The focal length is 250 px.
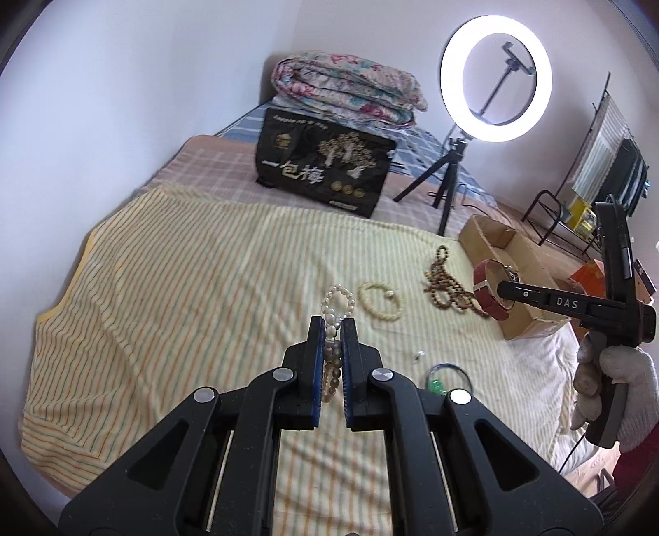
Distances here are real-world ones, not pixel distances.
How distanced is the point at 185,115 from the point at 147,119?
0.16 meters

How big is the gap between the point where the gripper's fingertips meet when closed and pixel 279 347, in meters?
0.14

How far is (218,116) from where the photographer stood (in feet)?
2.10

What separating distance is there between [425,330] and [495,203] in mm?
774

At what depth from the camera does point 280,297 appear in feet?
0.94

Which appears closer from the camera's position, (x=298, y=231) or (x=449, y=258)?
(x=298, y=231)

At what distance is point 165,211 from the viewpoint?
0.34 metres

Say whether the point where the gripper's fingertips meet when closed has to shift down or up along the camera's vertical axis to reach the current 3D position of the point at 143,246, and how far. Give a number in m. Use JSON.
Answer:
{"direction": "up", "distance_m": 0.052}

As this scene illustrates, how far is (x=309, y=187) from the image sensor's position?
43.8cm

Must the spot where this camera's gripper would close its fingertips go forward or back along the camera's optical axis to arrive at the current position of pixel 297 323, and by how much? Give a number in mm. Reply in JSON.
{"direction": "forward", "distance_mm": 139}

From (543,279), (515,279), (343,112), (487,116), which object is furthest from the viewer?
(343,112)

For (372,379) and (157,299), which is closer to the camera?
(372,379)

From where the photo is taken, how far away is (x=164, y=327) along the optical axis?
0.725 ft

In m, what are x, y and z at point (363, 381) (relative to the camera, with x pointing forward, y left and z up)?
(0.078, -0.011, -0.041)

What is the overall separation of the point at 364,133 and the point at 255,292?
0.961ft

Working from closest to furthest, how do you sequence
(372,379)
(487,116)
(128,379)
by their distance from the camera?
(372,379), (128,379), (487,116)

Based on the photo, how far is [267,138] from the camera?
1.320ft

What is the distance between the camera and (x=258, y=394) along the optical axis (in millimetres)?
67

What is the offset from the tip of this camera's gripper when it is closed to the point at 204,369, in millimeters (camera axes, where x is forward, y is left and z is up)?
(75, 120, -71)

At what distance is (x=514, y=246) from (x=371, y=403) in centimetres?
59.3

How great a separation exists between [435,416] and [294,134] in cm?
43.2

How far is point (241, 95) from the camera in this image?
0.75 meters

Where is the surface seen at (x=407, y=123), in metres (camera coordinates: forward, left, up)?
(1.101, -0.387, 0.679)

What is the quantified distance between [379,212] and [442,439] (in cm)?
45.4

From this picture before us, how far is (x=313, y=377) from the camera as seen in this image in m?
0.08

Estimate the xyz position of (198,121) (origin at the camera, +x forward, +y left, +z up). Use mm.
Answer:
(526, 344, 360)

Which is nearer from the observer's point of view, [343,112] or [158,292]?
[158,292]
